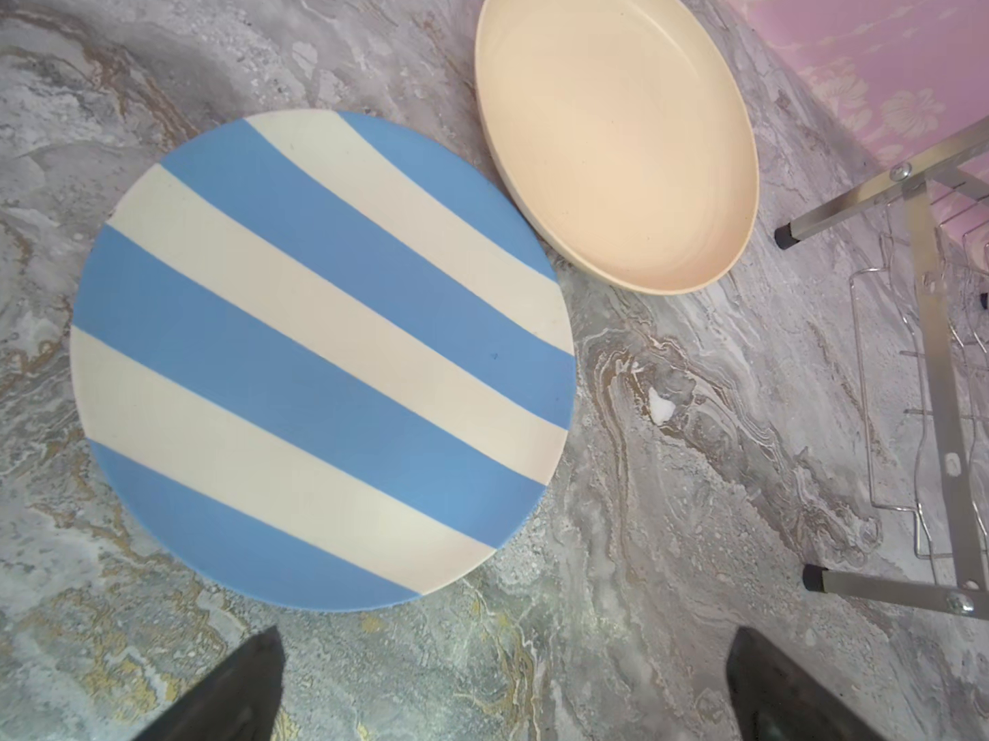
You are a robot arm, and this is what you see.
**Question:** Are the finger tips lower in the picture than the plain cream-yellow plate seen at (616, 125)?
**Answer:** Yes.

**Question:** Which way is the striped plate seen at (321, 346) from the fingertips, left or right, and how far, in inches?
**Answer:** That's 3.0 in left.

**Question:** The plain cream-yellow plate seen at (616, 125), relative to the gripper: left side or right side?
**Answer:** Going by the photo, right.

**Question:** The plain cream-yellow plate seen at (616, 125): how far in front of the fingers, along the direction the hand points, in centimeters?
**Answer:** Still 26.8 cm.

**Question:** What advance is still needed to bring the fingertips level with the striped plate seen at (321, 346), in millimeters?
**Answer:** 125 mm.

